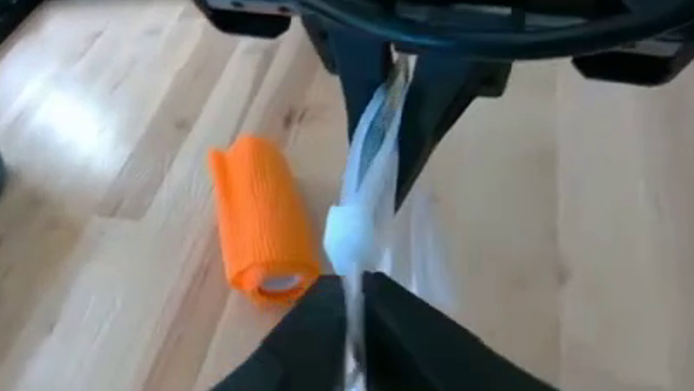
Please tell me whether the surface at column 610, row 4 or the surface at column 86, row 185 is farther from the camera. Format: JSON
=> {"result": "surface at column 86, row 185"}
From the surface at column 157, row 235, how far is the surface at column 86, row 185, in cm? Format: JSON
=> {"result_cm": 9}
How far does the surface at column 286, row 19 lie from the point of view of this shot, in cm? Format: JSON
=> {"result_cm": 23}
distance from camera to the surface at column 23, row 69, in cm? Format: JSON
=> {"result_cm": 56}
